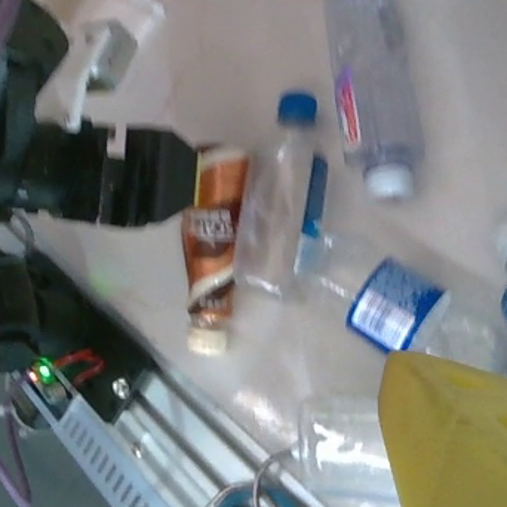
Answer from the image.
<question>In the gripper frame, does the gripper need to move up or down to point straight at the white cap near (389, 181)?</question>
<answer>It's down.</answer>
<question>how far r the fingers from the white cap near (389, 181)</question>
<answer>335 millimetres from the fingertips.</answer>
